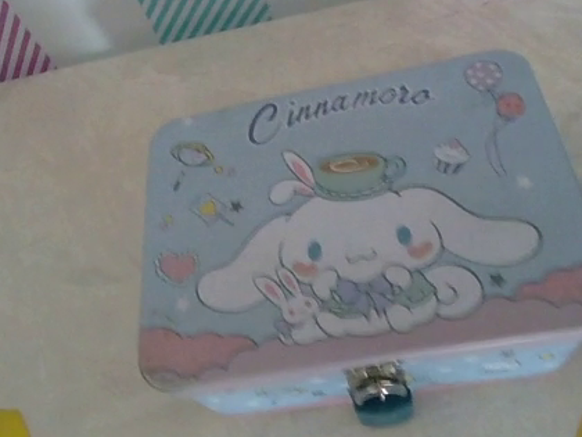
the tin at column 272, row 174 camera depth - 23 centimeters
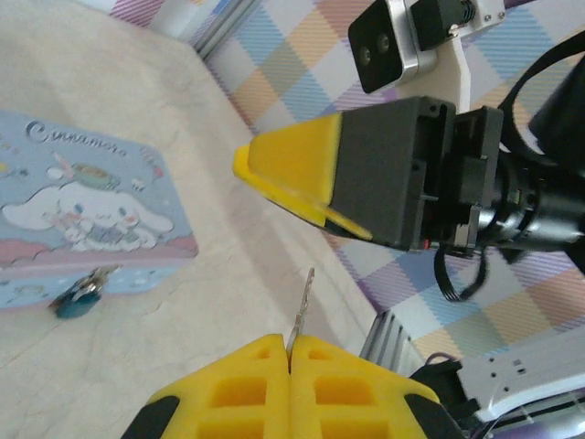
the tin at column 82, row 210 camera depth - 26 centimeters
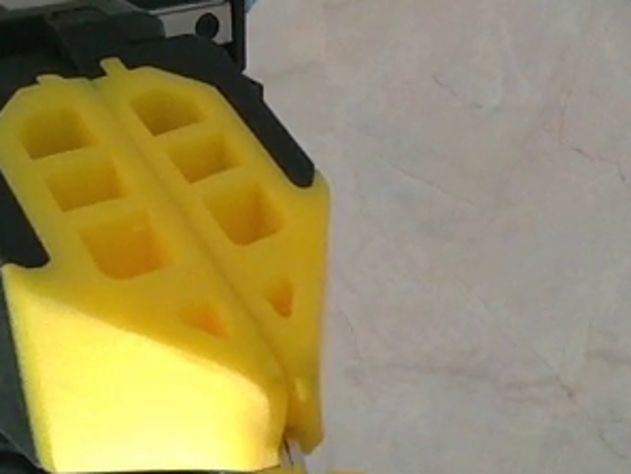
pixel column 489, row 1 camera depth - 47 centimeters
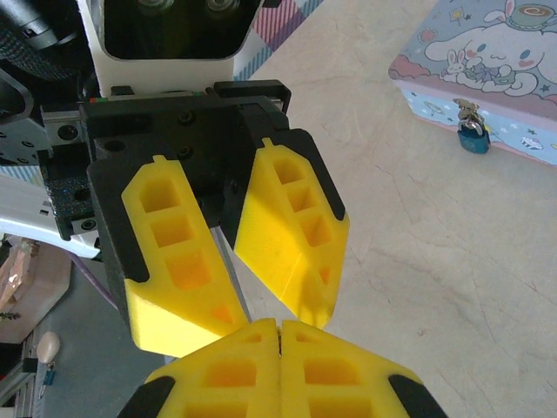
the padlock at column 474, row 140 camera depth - 31 centimeters
